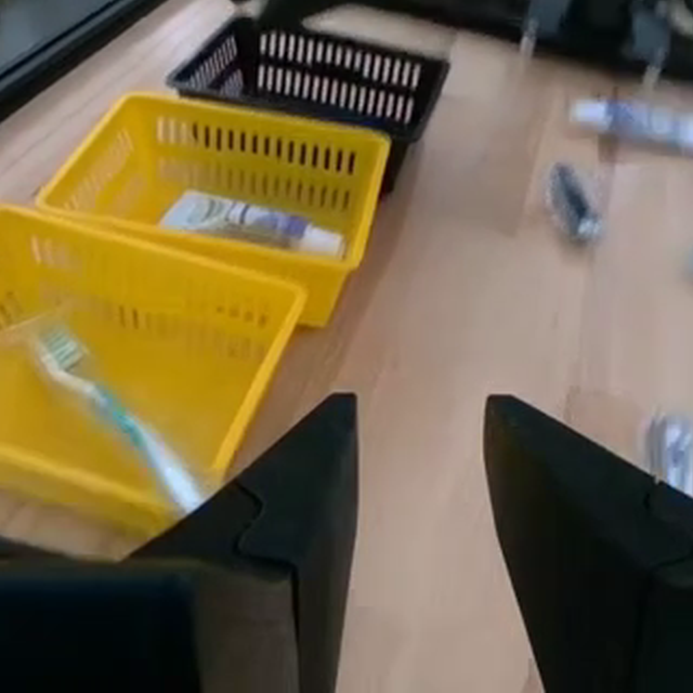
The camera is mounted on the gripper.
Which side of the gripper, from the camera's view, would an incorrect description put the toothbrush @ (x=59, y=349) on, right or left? right
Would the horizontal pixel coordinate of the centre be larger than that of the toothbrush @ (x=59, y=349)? yes
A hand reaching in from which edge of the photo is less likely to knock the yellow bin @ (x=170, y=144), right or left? right
